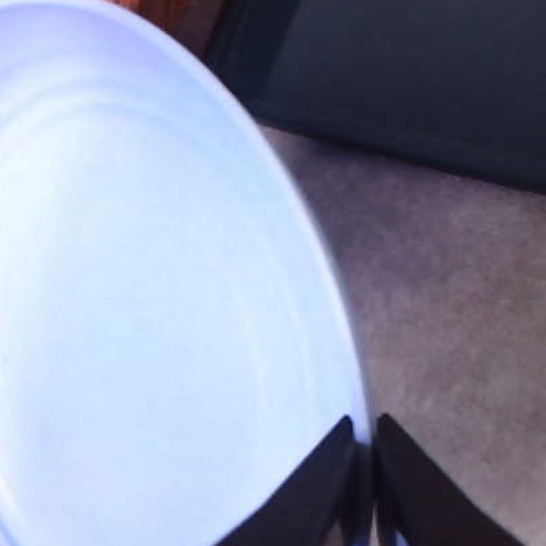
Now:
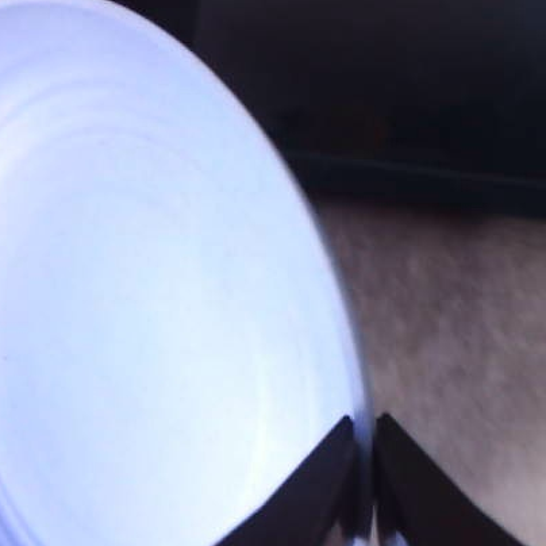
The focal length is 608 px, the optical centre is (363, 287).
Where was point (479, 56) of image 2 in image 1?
[529, 81]
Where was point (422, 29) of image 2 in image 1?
[490, 57]
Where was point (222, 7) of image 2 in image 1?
[335, 17]
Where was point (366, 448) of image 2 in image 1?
on the gripper
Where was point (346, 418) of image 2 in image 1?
on the gripper
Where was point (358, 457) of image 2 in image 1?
on the gripper
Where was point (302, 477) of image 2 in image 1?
on the gripper
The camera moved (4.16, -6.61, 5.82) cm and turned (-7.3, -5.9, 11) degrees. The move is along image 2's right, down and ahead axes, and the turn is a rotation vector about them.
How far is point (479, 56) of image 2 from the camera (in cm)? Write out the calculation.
Same point in image 1: (529, 81)
Lens distortion: small
Corrected for the turn = (529, 81) rotated by (7.3, 5.9, -11) degrees = (555, -55)
Parallax in y = -55 - 56 = -111 px
Pixels from centre = -55 - 287 = -342 px
Depth = (focal length × move down - pixels from centre × move ahead) / parallax = (608 × (-6.61) - (-342) × 5.82) / (-111) = (-4018.88 - (-1990.44)) / (-111) = -2028.44 / (-111) = 18.3 cm
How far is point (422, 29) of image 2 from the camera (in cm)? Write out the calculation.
Same point in image 1: (490, 57)
Lens distortion: small
Corrected for the turn = (490, 57) rotated by (7.3, 5.9, -11) degrees = (508, -72)
Parallax in y = -72 - 29 = -101 px
Pixels from centre = -72 - 287 = -359 px
Depth = (focal length × move down - pixels from centre × move ahead) / parallax = (608 × (-6.61) - (-359) × 5.82) / (-101) = (-4018.88 - (-2089.38)) / (-101) = -1929.5 / (-101) = 19.1 cm
